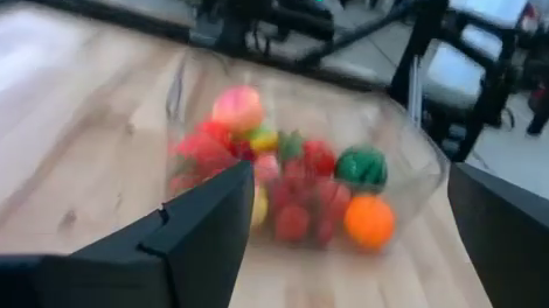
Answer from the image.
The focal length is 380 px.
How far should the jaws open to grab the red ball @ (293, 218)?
roughly 2.8 centimeters

